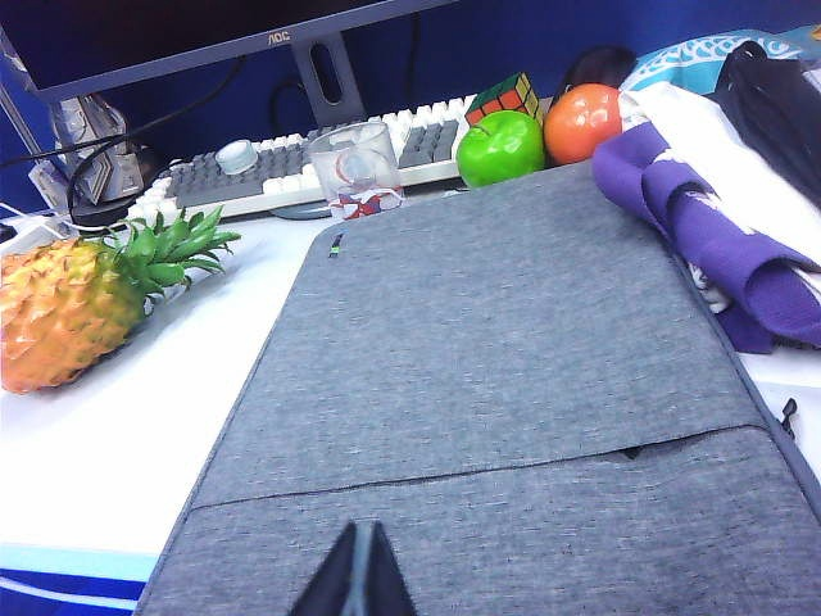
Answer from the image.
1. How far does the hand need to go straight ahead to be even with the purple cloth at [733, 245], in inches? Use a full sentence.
The fingertips would draw level with the purple cloth after a forward move of 8.3 inches.
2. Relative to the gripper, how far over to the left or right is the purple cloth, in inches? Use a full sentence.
The side-to-side move that centers the gripper on the purple cloth is 6.5 inches right.
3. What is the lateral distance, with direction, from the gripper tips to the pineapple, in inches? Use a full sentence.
Relative to the jaws, the side-to-side position of the pineapple is 10.3 inches left.
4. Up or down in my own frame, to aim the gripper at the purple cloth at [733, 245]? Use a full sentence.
In the tool frame, pointing straight at the purple cloth at [733, 245] requires the gripper to move down.
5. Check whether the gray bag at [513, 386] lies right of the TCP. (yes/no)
Yes
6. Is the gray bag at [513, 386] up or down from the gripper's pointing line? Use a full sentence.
In the tool frame, pointing straight at the gray bag at [513, 386] requires the gripper to move down.
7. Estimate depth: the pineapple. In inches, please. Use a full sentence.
The z-distance from the camera to the pineapple is 17.0 inches.
